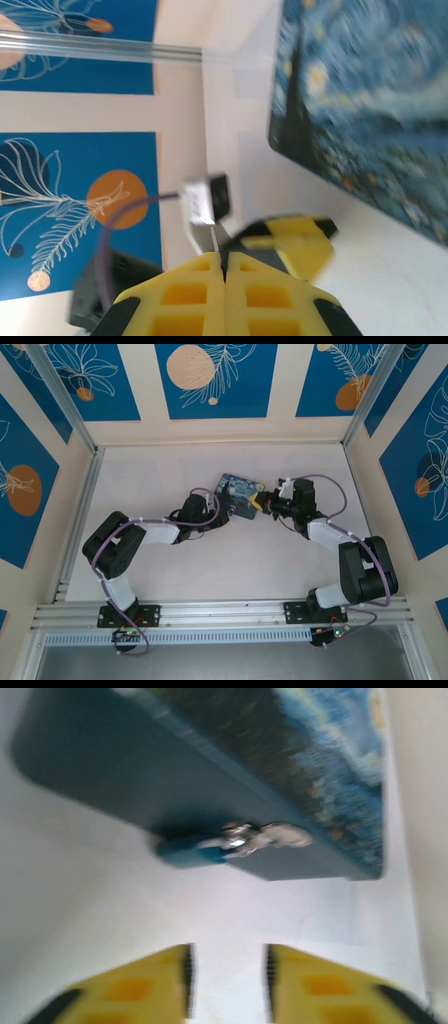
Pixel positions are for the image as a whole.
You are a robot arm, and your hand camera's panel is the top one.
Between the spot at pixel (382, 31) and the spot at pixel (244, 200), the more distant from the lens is the spot at pixel (244, 200).
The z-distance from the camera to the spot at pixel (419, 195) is 11.6 centimetres.
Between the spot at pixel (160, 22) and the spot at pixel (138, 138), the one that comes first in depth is the spot at pixel (160, 22).
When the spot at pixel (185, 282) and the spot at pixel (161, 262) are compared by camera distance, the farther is the spot at pixel (161, 262).
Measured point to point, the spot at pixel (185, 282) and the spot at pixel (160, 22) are 73.4 centimetres apart.
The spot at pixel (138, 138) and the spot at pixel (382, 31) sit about 72.3 centimetres from each other.
